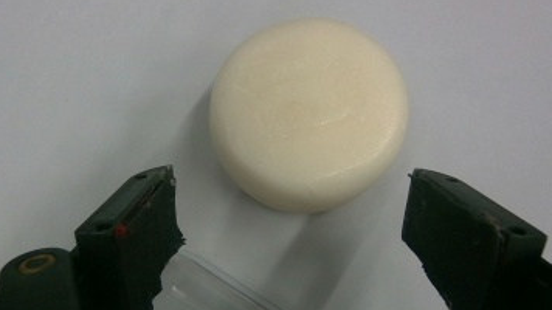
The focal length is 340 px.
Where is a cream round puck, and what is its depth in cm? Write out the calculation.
Pixel: (309, 112)
Opposite edges: (237, 182), (377, 43)
Span in pixels = √((377 − 237)² + (182 − 43)²) = 197 px
True span ≈ 6.6 cm
Distance from the camera = focal length × true span / span in pixels = 340 × 6.6 / 197 = 11.4 cm
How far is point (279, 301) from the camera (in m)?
0.128
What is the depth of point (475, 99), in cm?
14.5
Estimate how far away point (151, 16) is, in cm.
15.6
